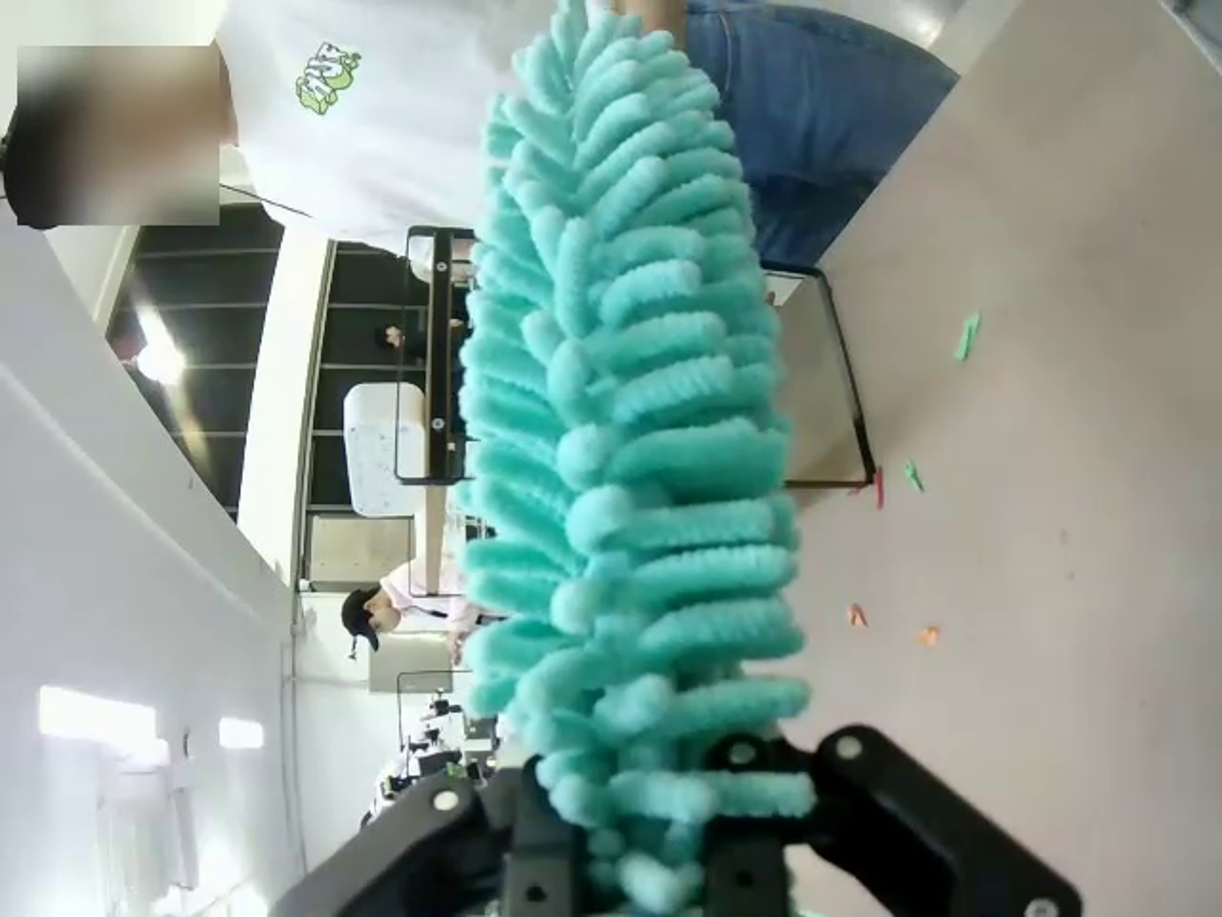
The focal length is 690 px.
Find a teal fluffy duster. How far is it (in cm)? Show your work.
Location: (621, 348)
Endpoints: (472, 467), (785, 445)
Span in pixels = sqrt((785 - 472)^2 + (467 - 445)^2) = 314 px
True span: about 5.9 cm
Distance from the camera = focal length * true span / span in pixels = 690 * 5.9 / 314 = 13.0 cm
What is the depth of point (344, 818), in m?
4.805
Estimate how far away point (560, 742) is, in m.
0.109
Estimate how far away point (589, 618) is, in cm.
11.3
